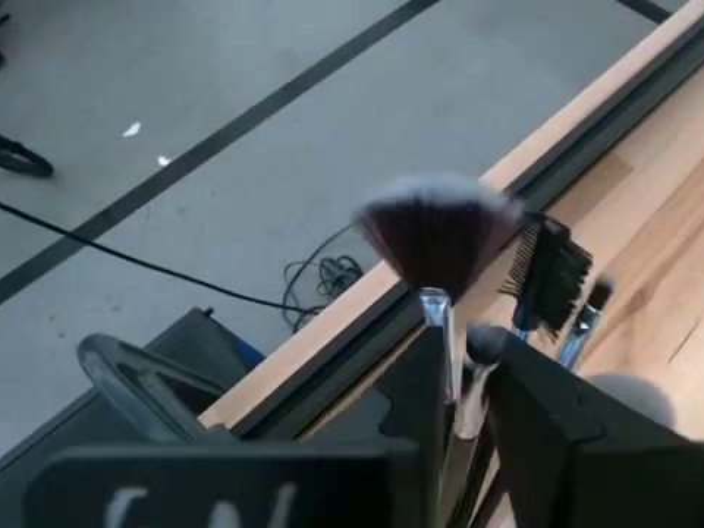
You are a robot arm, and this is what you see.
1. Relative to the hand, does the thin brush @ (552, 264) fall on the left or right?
right
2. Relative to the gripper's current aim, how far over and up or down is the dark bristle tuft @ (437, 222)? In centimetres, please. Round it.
1 centimeter to the left / 3 centimeters up
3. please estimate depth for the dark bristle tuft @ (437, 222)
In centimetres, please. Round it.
about 11 centimeters
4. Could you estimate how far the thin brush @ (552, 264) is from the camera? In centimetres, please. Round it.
about 10 centimeters
